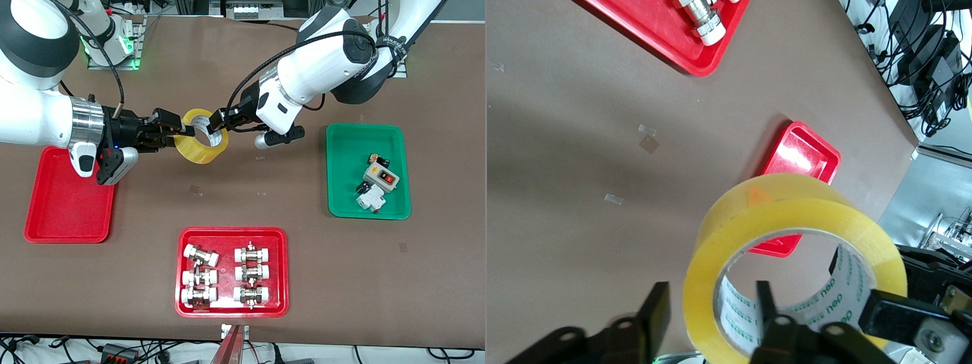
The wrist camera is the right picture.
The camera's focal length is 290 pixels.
Question: If I want the fingers aimed exactly at the tape at (714, 250), how do I shift them without going forward in centimetres? Just the number. Count right and down as positive.
Answer: (+0.0, -2.4)

Question: How far ahead, along the approach direction, is the tape at (714, 250) from the gripper fingers in centimetres? Just the number.
Answer: 0.8

